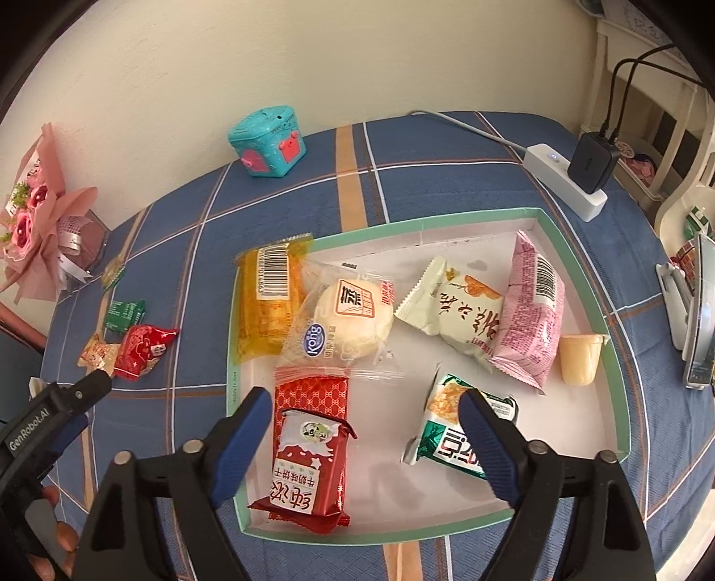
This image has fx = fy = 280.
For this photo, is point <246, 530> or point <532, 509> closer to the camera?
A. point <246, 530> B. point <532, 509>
B.
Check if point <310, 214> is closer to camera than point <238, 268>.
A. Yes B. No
B.
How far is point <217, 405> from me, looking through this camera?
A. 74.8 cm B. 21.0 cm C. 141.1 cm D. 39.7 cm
B.
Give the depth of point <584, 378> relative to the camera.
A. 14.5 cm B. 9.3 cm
A.
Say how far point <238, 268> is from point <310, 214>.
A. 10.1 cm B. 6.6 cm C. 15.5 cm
A.
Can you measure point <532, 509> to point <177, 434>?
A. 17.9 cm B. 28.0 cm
B.
